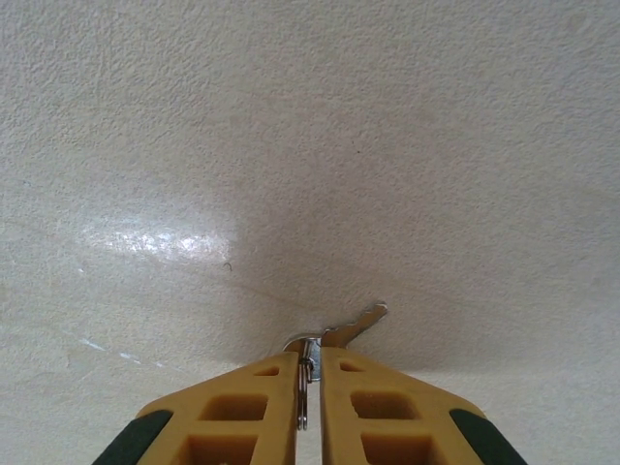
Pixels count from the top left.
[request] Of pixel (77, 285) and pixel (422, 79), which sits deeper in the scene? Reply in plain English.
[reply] Pixel (77, 285) is the more distant one.
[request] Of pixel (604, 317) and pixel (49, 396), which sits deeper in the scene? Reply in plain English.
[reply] Pixel (49, 396) is the more distant one.
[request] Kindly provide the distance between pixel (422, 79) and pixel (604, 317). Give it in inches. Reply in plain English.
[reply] Straight line: 2.6 inches.
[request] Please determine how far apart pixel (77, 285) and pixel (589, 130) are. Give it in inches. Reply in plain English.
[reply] ~4.3 inches
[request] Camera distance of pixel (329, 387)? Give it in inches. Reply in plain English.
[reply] That's 2.8 inches.
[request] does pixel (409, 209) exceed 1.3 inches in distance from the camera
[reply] yes
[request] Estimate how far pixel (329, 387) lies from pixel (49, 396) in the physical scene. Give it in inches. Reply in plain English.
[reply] approx 3.4 inches
